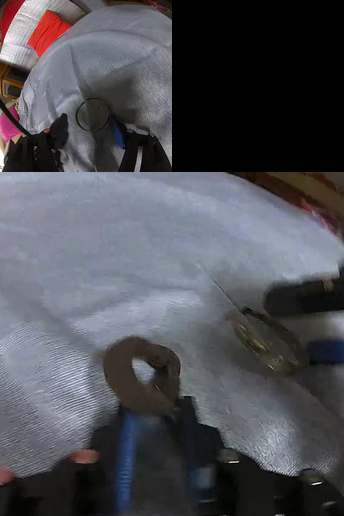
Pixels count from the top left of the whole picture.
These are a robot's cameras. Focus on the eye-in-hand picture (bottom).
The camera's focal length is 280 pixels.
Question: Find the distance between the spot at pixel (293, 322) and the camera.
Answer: 19.5 cm

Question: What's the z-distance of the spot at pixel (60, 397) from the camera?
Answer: 12.5 cm

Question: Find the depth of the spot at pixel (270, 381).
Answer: 15.5 cm

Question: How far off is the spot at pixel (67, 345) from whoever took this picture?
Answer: 14.4 cm

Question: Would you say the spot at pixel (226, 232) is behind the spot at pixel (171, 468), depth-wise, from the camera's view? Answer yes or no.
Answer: Yes

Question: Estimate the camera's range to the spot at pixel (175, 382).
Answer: 12.6 cm

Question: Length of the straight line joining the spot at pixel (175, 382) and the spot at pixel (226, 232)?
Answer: 20.4 cm

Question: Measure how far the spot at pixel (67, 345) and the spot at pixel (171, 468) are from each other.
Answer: 8.5 cm

